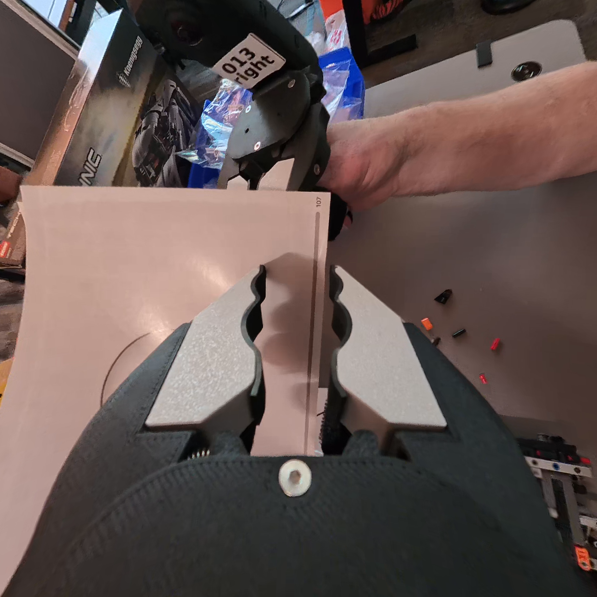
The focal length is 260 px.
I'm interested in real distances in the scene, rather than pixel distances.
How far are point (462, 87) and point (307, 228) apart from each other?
0.480m

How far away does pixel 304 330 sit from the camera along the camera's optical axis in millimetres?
159

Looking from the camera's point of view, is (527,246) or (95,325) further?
(527,246)

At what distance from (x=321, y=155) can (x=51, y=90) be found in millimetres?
682

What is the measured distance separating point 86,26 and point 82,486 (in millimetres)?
2637

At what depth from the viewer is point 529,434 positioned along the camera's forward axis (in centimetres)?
29.8

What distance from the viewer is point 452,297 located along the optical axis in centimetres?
35.8

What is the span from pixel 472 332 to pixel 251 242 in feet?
1.064

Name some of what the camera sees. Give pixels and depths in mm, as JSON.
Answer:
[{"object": "open instruction booklet", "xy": [154, 288], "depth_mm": 158}, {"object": "table", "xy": [492, 254], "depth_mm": 351}]

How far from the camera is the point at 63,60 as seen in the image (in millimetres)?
490

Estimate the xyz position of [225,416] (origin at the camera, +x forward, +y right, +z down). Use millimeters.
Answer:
(66, -18, 29)

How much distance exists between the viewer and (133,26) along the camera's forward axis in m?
0.375

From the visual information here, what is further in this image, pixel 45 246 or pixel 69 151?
pixel 69 151

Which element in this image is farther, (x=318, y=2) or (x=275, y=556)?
(x=318, y=2)

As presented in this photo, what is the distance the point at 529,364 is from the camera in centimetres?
31.1

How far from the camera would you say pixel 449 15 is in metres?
1.313

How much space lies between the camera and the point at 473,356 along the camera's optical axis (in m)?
0.333

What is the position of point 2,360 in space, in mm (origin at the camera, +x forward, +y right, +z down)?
(2269, -2572, 534)
